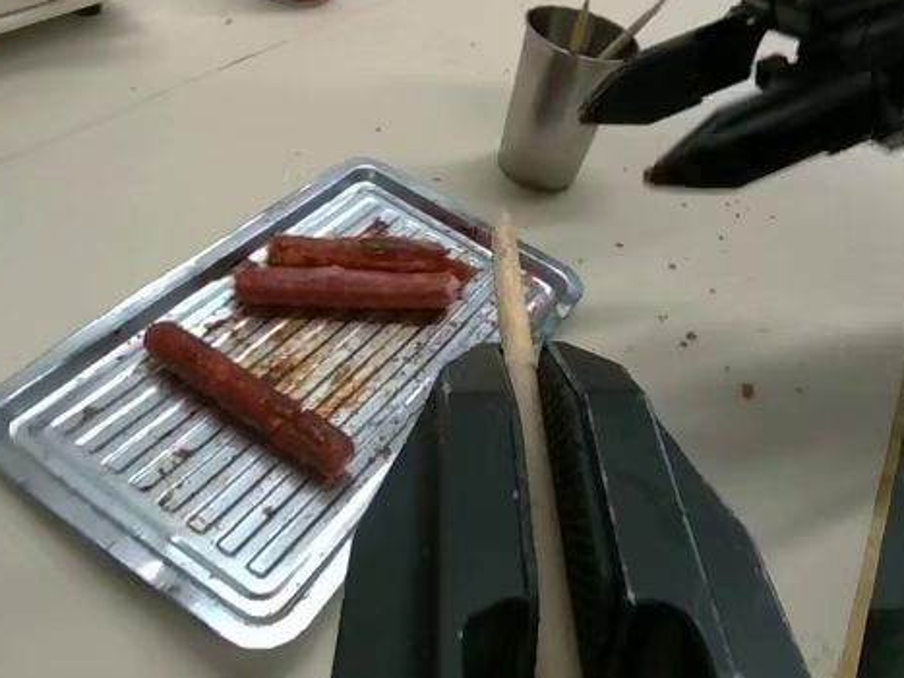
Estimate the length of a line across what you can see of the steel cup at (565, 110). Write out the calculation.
Actual span ≈ 9.6 cm
Edges: (549, 193), (585, 14)
Apparent span = √((585 − 549)² + (193 − 14)²) = 183 px
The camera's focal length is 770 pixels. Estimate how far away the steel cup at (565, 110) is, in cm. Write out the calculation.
Depth = focal length × actual span / apparent span = 770 × 9.6 / 183 = 40.4 cm
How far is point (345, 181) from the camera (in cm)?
39.2
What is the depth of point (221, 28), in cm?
48.1
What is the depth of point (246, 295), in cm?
31.6
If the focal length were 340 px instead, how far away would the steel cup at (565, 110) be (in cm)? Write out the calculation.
Depth = focal length × actual span / apparent span = 340 × 9.6 / 183 = 17.8 cm
